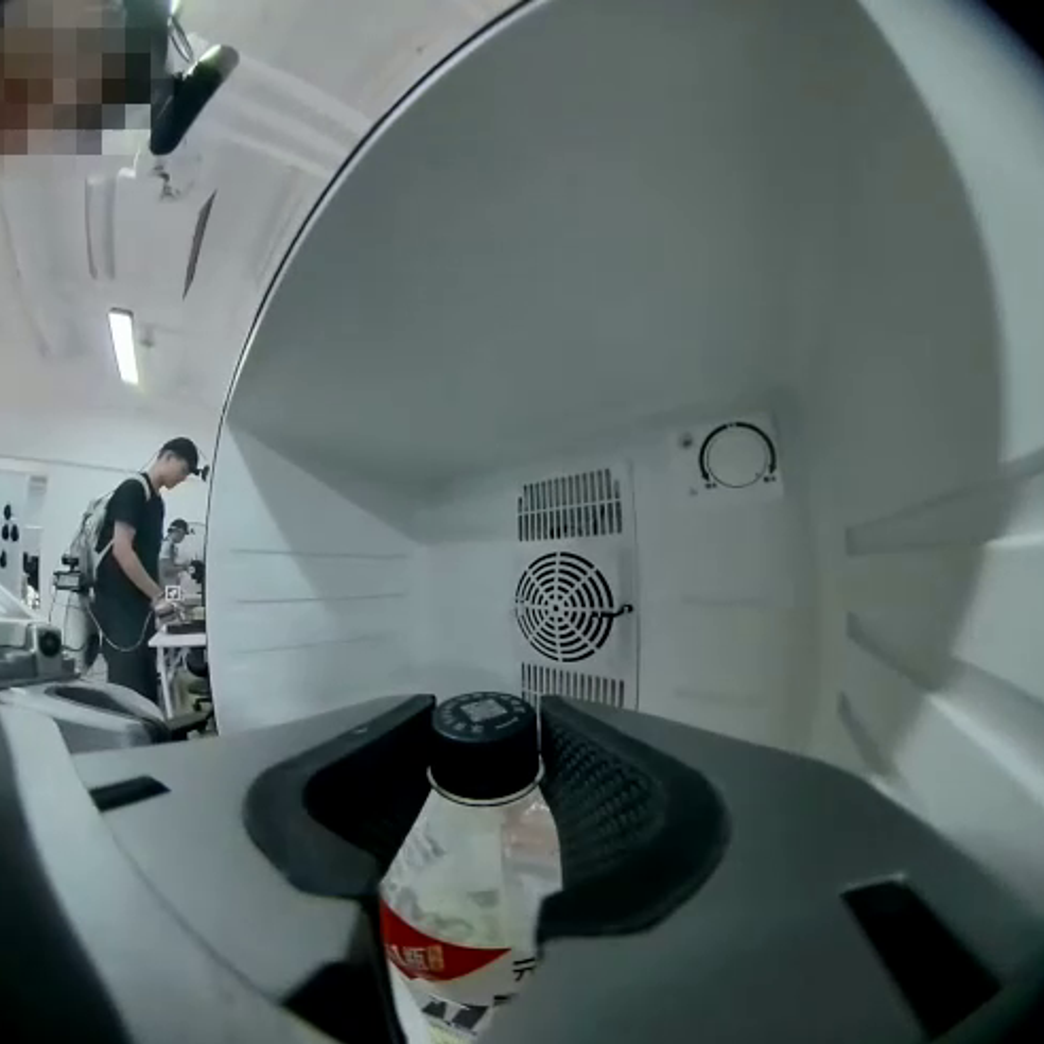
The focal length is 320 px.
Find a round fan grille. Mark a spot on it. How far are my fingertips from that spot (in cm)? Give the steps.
Where the fingertips would meet: pixel (474, 688), depth ≈ 10.7 cm
Round fan grille: pixel (569, 605), depth ≈ 23.1 cm
Ahead = object depth - fingertip depth = 23.1 - 10.7 = 12.4 cm
Right of the fingertips ≈ 6.3 cm
Down from the fingertips ≈ -0.2 cm
Total distance = sqrt(ahead^2 + right^2 + down^2) = sqrt(12.4^2 + 6.3^2 + (-0.2)^2) = 13.9 cm
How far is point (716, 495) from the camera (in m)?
0.176
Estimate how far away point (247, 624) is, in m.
0.217
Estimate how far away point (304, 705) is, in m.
0.243
